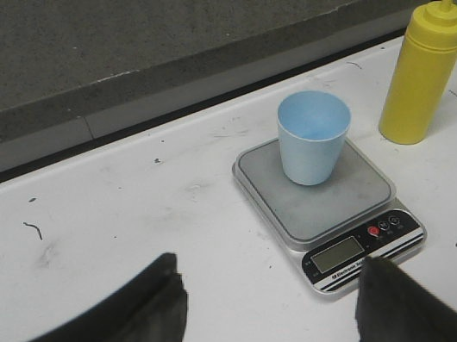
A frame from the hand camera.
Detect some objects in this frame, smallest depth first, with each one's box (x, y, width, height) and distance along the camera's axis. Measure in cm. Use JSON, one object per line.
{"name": "digital kitchen scale", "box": [233, 140, 193, 155], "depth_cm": 43.7}
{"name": "light blue cup", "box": [278, 90, 73, 95], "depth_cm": 46.9}

